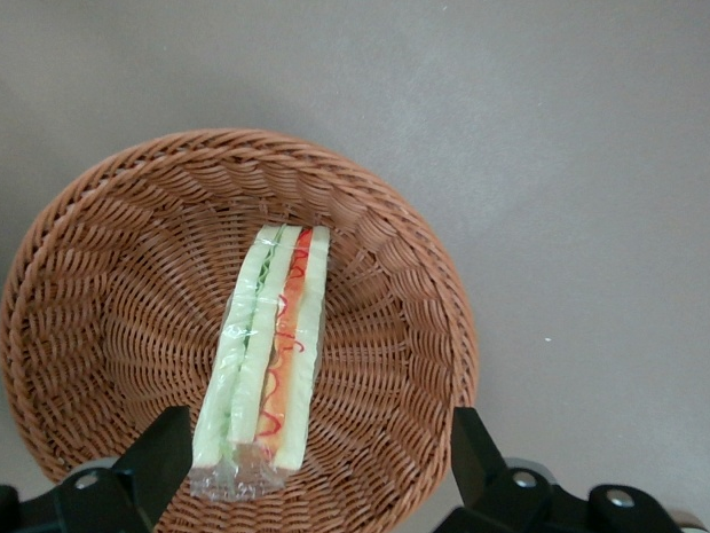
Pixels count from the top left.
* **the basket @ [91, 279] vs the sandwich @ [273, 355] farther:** basket
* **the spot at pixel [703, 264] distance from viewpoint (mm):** 300
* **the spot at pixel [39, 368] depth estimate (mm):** 280
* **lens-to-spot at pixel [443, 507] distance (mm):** 348
